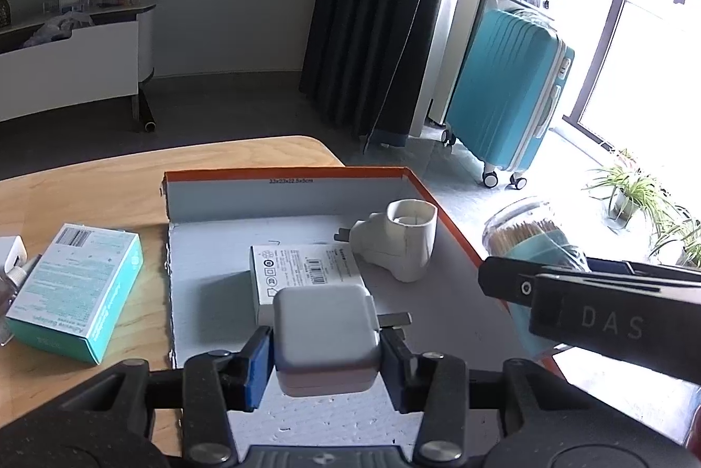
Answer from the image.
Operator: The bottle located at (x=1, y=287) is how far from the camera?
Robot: approx. 19.1 cm
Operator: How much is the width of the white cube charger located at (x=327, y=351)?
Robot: approx. 3.5 cm
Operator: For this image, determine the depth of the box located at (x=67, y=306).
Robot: approx. 19.2 cm
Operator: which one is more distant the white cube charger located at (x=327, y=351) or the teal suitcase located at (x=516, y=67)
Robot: the teal suitcase
